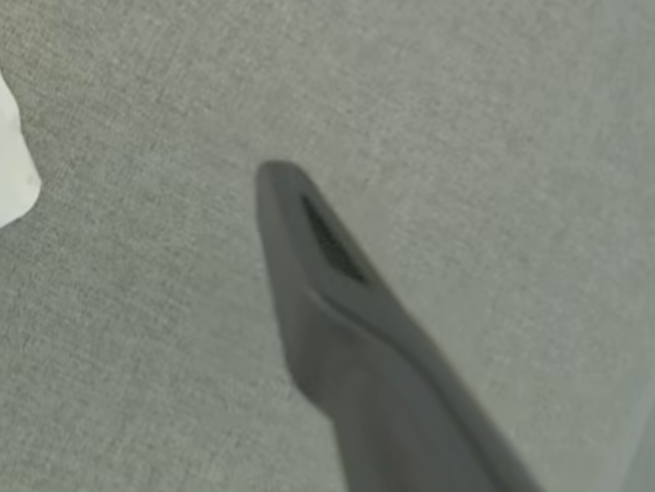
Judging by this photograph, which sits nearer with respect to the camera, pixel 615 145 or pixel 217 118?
pixel 217 118

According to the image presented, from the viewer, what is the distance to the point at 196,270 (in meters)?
0.23

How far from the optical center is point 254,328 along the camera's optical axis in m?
0.24

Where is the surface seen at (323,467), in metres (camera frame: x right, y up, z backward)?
(-0.003, -0.071, -0.259)

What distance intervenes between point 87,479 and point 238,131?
113mm

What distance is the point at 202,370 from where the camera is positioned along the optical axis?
0.757 feet

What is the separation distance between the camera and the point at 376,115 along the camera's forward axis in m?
0.25

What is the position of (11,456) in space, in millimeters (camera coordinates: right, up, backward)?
(-88, -61, -203)

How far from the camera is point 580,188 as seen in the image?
30.9cm

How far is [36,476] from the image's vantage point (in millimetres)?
208

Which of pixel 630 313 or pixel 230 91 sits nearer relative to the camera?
pixel 230 91

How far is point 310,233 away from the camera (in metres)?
0.10

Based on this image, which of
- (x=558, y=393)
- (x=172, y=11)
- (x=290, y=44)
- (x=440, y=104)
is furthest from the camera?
(x=558, y=393)

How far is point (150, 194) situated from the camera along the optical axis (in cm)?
21.4

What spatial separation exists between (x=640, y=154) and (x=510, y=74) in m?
0.07

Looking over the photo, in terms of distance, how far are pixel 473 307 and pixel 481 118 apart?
0.216 ft

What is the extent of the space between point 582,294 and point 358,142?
0.11 metres

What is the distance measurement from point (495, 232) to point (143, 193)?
0.432ft

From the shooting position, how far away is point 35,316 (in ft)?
0.66

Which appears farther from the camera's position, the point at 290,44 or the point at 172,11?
the point at 290,44

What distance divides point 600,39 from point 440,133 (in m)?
0.08

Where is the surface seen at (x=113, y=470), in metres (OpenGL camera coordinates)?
(-0.062, -0.067, -0.220)

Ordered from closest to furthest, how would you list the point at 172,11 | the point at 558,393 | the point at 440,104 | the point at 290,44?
1. the point at 172,11
2. the point at 290,44
3. the point at 440,104
4. the point at 558,393
